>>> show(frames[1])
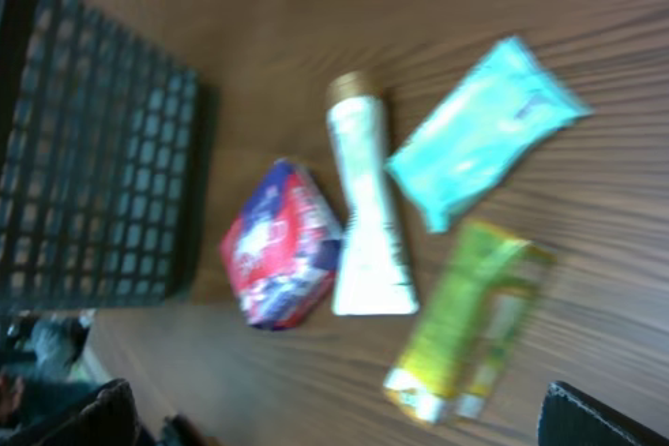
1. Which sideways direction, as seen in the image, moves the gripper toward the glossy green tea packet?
right
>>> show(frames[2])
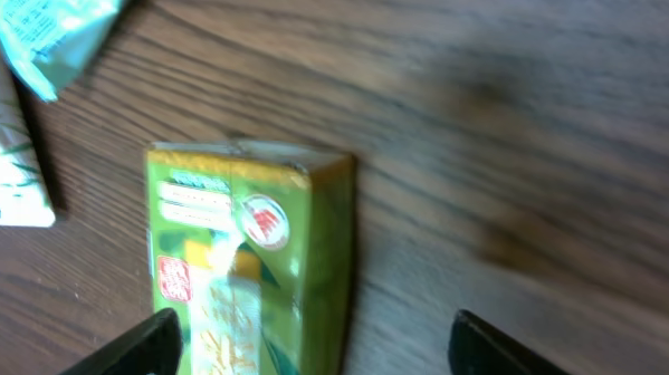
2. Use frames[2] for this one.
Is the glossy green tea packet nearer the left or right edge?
left
